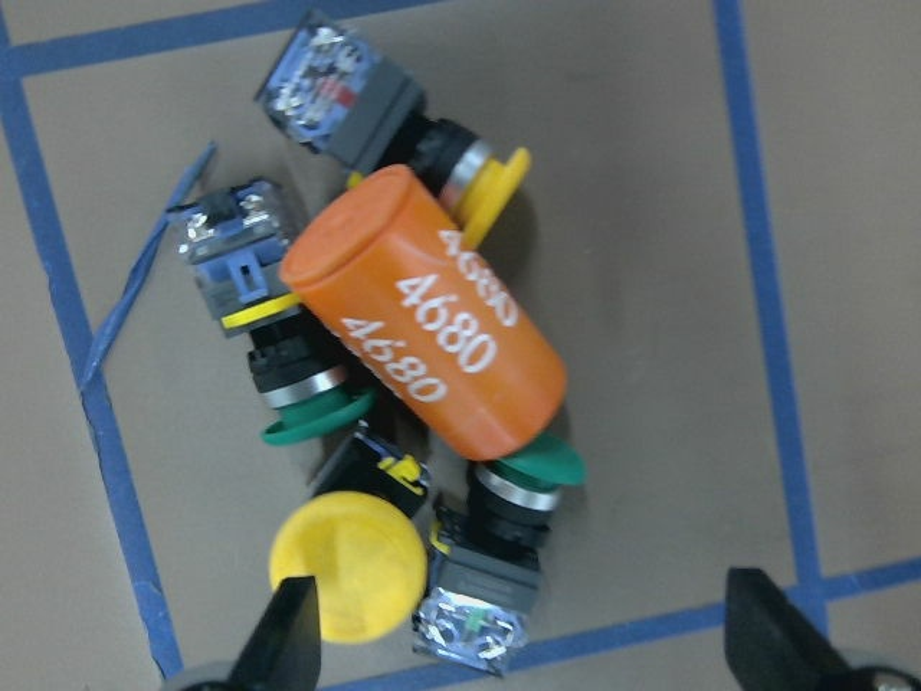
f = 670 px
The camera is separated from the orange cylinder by one hundred seventy-two millimetres.
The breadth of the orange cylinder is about forty-three millimetres.
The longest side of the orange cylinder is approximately eighty-nine millimetres.
